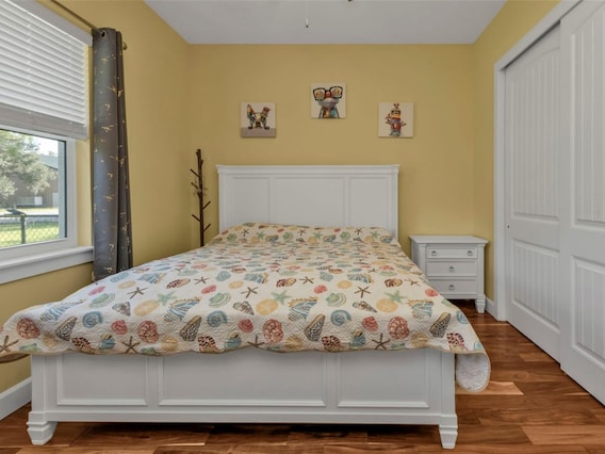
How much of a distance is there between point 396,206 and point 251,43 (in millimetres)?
2062

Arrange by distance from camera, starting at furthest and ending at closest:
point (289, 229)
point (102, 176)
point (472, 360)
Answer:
point (289, 229), point (102, 176), point (472, 360)

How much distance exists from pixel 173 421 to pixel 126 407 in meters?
0.20

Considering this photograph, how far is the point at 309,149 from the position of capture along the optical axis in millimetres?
3576

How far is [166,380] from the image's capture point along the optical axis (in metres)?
1.54

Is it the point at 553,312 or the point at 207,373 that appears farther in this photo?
the point at 553,312

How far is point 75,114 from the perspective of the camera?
218cm

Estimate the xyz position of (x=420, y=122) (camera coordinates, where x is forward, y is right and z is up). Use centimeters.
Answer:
(351, 113, 100)

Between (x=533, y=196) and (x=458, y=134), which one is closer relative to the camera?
(x=533, y=196)

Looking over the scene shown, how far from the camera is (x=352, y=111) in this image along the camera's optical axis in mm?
3528

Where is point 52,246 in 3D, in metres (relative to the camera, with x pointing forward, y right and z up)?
(2.13, -1.41, -0.11)

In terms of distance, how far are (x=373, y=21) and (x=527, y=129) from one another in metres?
1.52

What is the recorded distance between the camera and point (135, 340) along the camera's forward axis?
57.8 inches

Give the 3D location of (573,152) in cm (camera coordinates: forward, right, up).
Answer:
(195, 146, 40)

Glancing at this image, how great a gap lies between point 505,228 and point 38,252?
3148mm

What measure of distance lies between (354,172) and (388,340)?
87.0 inches

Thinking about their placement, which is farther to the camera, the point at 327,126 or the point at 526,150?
the point at 327,126

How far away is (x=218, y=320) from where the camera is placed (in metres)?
1.47

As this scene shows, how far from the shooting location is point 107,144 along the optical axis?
220cm

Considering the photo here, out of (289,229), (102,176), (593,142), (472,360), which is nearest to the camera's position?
(472,360)

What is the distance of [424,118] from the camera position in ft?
11.5

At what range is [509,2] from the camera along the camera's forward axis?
2690 millimetres

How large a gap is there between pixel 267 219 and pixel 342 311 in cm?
213
